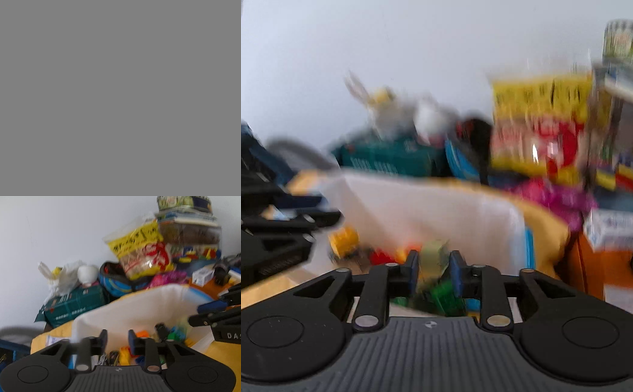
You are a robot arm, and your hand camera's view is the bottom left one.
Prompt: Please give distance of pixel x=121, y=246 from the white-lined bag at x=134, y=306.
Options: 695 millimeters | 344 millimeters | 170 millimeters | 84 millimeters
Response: 344 millimeters

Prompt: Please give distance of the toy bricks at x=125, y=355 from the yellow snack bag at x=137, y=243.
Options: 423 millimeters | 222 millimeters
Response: 423 millimeters

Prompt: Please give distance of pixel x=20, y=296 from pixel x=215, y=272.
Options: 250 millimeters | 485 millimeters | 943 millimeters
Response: 943 millimeters

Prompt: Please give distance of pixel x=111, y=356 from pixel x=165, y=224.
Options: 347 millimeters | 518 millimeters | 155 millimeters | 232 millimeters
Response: 518 millimeters

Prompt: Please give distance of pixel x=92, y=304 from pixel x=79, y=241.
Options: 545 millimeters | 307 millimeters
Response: 307 millimeters

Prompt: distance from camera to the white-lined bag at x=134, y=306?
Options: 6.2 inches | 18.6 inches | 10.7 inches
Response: 10.7 inches

